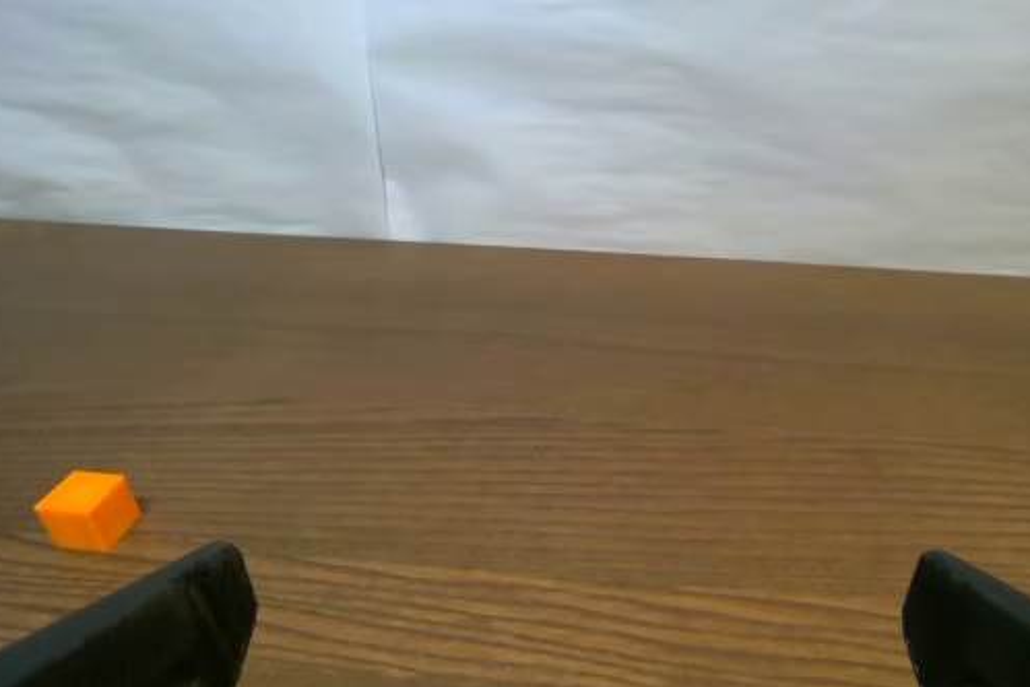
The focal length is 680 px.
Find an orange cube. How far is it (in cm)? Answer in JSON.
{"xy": [87, 508], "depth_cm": 31.0}
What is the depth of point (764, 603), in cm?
30.4
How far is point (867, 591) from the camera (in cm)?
31.2
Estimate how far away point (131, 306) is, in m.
0.526
